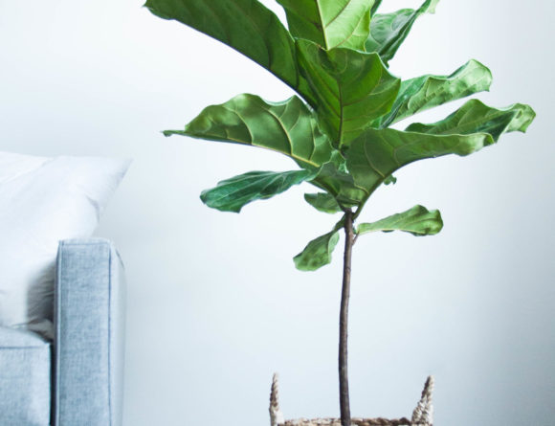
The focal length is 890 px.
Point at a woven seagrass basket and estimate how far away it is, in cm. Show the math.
Location: (415, 418)
Edges: (270, 413), (432, 411)
Apparent span = √((432 - 270)² + (413 - 411)²) = 162 px
Physical span ≈ 35.0 cm
Depth = focal length · physical span / apparent span = 890 · 35.0 / 162 = 192.3 cm
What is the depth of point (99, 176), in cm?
251.2
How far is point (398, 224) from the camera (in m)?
2.045
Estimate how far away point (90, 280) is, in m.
2.099
